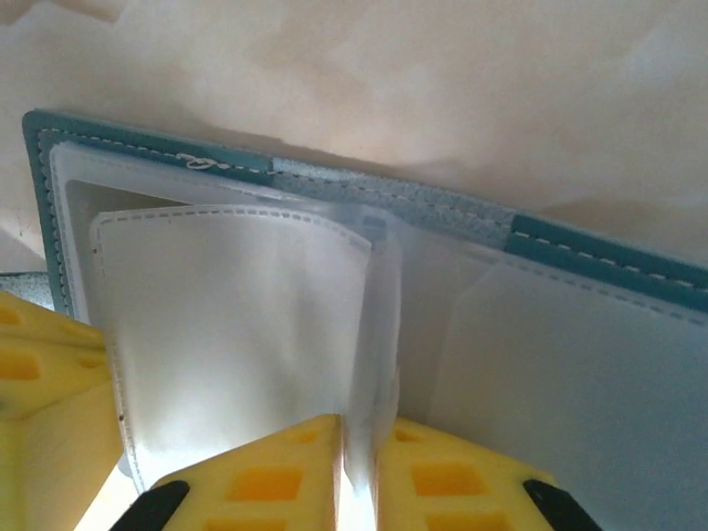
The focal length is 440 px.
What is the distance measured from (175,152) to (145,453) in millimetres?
79

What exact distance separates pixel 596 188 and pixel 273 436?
0.068 meters

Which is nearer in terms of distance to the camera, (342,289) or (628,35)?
(628,35)

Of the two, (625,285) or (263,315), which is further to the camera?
(263,315)

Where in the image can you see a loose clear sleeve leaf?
(233, 332)

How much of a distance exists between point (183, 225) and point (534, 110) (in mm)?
66

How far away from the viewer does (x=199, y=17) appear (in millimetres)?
75

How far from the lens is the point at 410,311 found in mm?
80

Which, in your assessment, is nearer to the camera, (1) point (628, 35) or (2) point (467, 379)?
(1) point (628, 35)

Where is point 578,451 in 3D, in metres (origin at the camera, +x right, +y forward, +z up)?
(0.042, 0.080, -0.034)

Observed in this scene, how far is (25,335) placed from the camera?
0.077 meters

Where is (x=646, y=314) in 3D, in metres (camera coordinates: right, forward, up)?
(0.046, 0.067, -0.007)

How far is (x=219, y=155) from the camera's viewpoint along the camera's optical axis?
8.1cm

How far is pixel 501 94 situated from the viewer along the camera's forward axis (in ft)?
0.212

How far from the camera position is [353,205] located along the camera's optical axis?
0.077 metres

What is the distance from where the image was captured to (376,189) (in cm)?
7.5

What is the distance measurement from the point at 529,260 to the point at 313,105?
4.4 centimetres

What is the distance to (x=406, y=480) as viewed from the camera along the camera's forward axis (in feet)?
0.211
